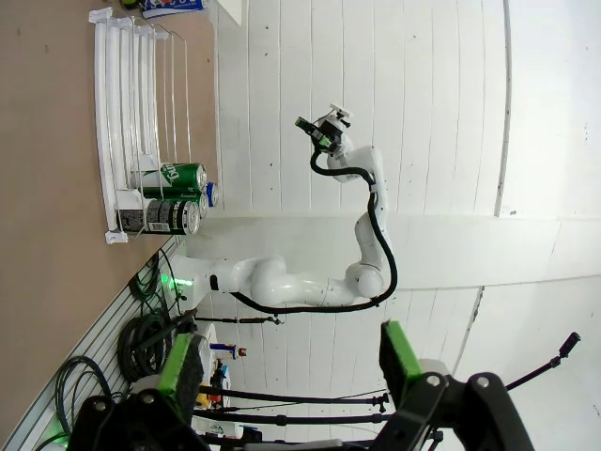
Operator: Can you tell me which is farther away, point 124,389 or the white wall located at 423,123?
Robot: white wall located at 423,123
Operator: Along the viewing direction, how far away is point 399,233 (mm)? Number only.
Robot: 2289
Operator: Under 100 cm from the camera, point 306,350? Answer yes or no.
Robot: no
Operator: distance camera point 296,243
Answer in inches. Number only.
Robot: 89.8
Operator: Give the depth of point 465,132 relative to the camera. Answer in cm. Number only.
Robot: 205.3
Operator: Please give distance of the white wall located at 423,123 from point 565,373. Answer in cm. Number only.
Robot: 319.7
